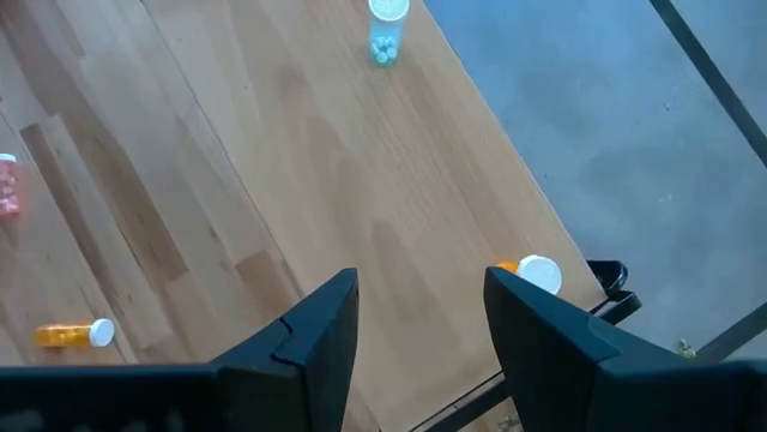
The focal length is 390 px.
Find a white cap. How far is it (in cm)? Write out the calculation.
Location: (539, 270)
Edges: (520, 261), (561, 281)
Size in pixels = √((561 - 520)² + (281 - 261)²) = 46 px
Physical size ≈ 3.0 cm
Distance = focal length · physical size / size in pixels = 390 · 3.0 / 46 = 25.4 cm
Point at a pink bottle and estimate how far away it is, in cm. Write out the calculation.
Location: (8, 168)
Edges: (10, 155), (10, 215)
Size in pixels = 215 - 155 = 60 px
Physical size ≈ 6.5 cm
Distance = focal length · physical size / size in pixels = 390 · 6.5 / 60 = 42.2 cm
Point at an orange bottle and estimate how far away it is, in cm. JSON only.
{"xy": [54, 335], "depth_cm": 39.1}
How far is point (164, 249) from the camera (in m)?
0.42
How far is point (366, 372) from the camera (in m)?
0.28
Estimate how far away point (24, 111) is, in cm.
42.8
